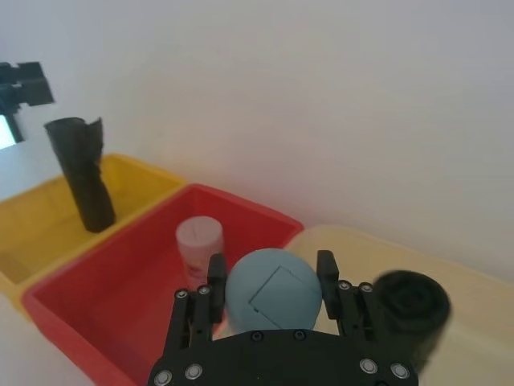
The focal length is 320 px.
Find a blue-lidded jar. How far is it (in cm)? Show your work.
Pixel: (271, 291)
Edges: (225, 292), (320, 287)
Span in pixels = √((320 - 225)² + (292 - 287)²) = 95 px
Real span ≈ 4.7 cm
Depth = focal length · real span / span in pixels = 320 · 4.7 / 95 = 15.8 cm
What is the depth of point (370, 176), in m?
0.37
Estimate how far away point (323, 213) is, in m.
0.43
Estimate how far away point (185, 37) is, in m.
0.42
